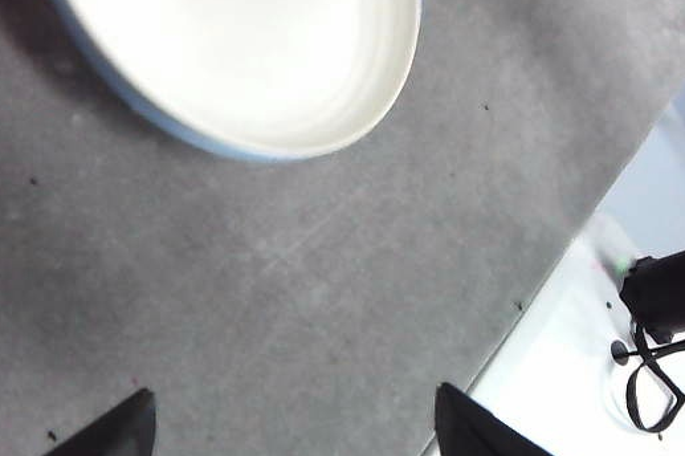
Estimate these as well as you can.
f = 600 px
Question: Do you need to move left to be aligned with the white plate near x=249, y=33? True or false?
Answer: true

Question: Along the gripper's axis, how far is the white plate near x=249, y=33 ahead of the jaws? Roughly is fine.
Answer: approximately 27 cm

